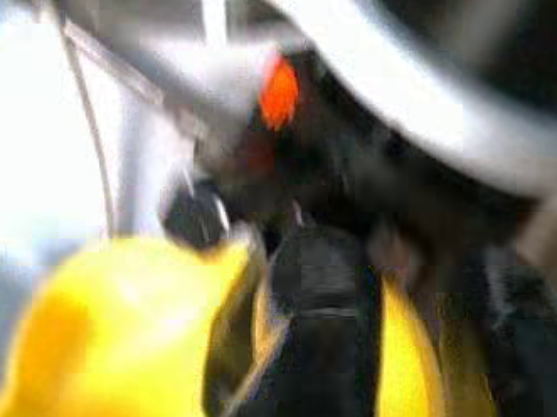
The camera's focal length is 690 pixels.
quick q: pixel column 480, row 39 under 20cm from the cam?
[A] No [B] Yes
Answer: B
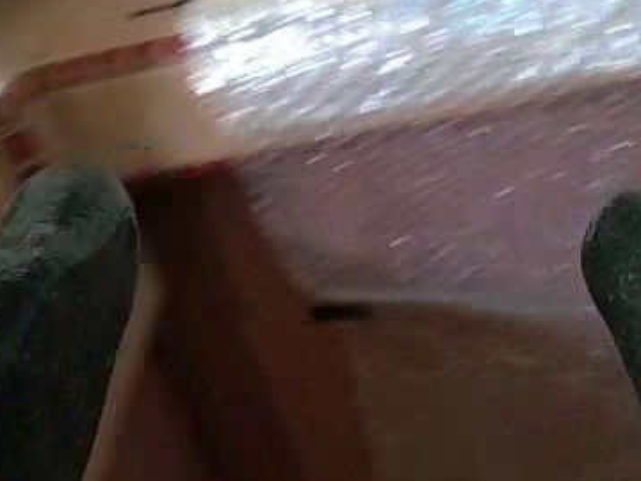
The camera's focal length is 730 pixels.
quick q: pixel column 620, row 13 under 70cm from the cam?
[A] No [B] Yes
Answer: B
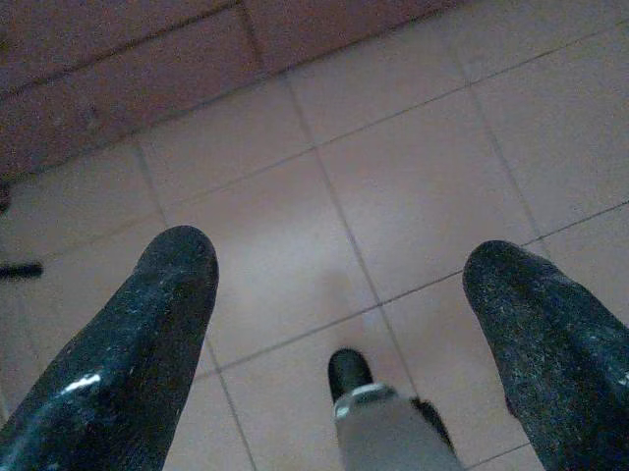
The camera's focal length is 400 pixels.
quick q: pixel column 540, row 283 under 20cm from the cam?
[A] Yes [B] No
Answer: A
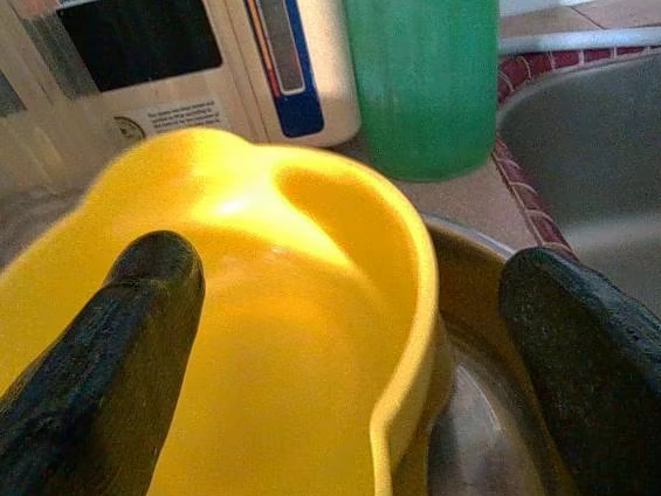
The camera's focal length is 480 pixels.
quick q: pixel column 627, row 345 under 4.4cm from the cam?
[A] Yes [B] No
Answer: B
